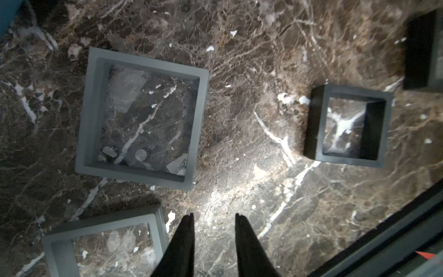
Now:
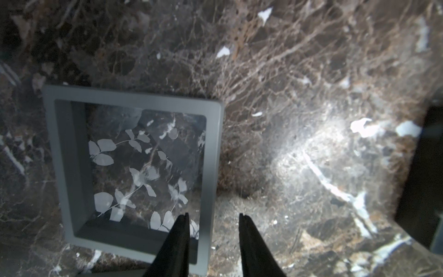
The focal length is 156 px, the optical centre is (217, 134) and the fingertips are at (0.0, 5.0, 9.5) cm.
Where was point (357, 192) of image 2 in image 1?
[283, 137]
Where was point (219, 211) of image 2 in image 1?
[200, 151]
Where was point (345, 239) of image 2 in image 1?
[278, 169]
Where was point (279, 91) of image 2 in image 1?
[240, 74]
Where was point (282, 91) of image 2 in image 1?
[242, 74]
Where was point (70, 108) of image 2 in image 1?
[103, 68]
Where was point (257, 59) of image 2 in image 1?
[229, 55]
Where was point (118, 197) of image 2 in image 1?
[123, 142]
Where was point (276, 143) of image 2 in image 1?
[238, 104]
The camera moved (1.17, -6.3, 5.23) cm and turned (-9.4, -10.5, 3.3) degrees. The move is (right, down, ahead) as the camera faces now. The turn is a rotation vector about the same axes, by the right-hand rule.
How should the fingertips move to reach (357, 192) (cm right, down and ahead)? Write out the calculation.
Same point in image 1: (283, 137)
Lens distortion: small
Corrected for the turn = (283, 137) rotated by (9.4, 10.5, -3.3) degrees = (321, 105)
Disparity in y = 105 - 192 = -87 px
Pixels from centre = 105 - 134 = -29 px
Depth = (focal length · move down - pixels from centre · move ahead) / disparity = (156 · (-6.3) - (-29) · 5.23) / (-87) = (-982.8 - (-151.67)) / (-87) = -831.13 / (-87) = 9.6 cm
Right of the camera ≈ 8.6 cm
Down from the camera ≈ 3.4 cm
From the fingertips = (right, down, depth) - fingertips = (8.6, 3.4, 9.6) - (0.0, 5.0, 9.5) = (8.6, -1.6, 0.1) cm
Between the fingers? no
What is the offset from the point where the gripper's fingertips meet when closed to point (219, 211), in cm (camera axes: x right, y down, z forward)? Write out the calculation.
Same point in image 1: (200, 151)
Lens distortion: small
Corrected for the turn = (200, 151) rotated by (9.4, 10.5, -3.3) degrees = (229, 125)
Disparity in y = 125 - 211 = -86 px
Pixels from centre = 125 - 134 = -9 px
Depth = (focal length · move down - pixels from centre · move ahead) / disparity = (156 · (-6.3) - (-9) · 5.23) / (-86) = (-982.8 - (-47.07)) / (-86) = -935.73 / (-86) = 10.9 cm
Right of the camera ≈ 0.2 cm
Down from the camera ≈ 5.0 cm
From the fingertips = (right, down, depth) - fingertips = (0.2, 5.0, 10.9) - (0.0, 5.0, 9.5) = (0.2, 0.0, 1.4) cm
Between the fingers? maybe
